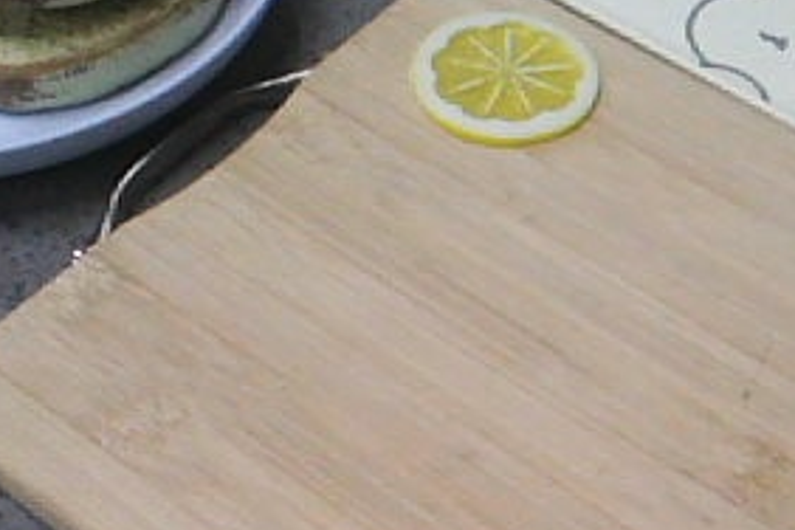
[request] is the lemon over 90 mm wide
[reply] No.
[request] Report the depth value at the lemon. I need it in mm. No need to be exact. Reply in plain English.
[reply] Roughly 430 mm from the viewpoint.
